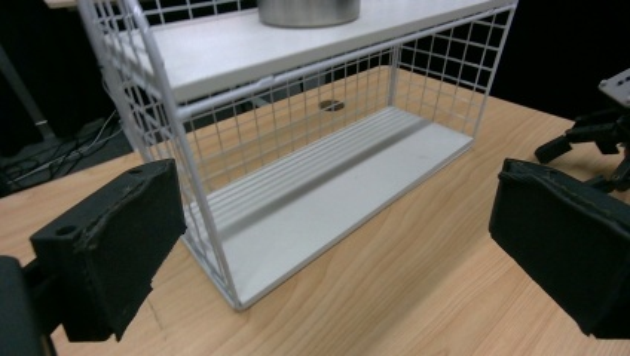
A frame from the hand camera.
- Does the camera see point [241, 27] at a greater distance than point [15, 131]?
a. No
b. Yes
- a.
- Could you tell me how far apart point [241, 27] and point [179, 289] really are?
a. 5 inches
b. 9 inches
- b.
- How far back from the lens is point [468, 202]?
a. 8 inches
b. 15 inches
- b.
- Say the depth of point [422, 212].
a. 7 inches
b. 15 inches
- b.
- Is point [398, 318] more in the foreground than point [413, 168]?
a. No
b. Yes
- b.
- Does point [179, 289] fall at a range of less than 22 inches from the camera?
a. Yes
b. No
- a.
